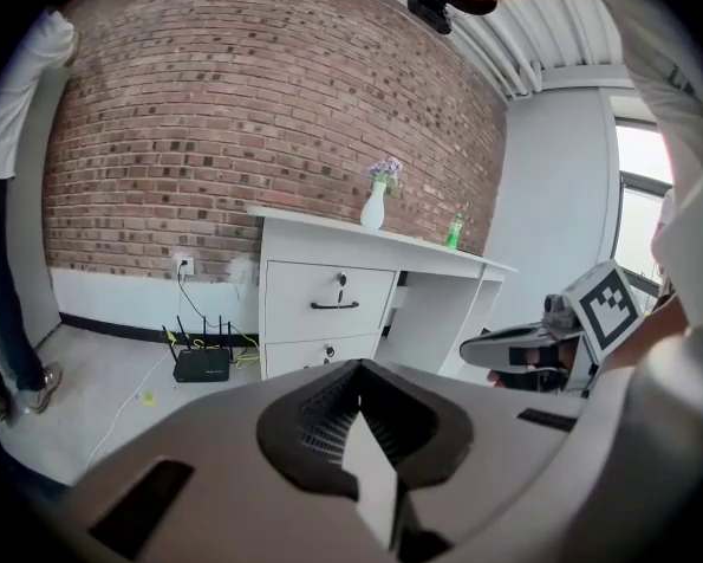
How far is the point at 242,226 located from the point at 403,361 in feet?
3.862

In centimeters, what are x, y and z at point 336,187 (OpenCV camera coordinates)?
(-8.0, -47.0, 82.7)

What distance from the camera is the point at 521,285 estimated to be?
124.7 cm

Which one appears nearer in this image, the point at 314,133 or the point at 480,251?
the point at 314,133

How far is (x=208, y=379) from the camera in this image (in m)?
0.618

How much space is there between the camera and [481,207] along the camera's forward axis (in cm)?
133.3

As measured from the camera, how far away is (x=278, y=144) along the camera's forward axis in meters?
0.648

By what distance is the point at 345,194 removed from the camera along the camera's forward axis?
0.860 m

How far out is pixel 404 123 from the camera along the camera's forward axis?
0.806 meters

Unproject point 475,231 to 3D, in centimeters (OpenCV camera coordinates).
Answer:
(114.7, -46.1, 140.6)

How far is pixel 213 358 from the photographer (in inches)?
27.24

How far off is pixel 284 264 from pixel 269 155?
0.664 meters

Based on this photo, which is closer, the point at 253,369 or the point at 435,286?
the point at 253,369

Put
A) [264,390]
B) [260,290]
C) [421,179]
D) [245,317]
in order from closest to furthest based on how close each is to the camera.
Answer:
[264,390]
[260,290]
[245,317]
[421,179]

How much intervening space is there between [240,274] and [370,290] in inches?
27.48

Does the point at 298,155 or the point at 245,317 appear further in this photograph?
the point at 245,317

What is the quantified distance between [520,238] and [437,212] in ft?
3.169

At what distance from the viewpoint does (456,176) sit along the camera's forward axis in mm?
1096

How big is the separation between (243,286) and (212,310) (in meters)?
0.214

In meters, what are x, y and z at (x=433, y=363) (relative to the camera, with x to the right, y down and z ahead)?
(0.453, 0.468, 0.904)

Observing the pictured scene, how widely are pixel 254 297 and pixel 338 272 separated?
2.201 ft

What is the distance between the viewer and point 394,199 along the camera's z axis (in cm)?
97.5

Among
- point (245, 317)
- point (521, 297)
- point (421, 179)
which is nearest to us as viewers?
point (245, 317)
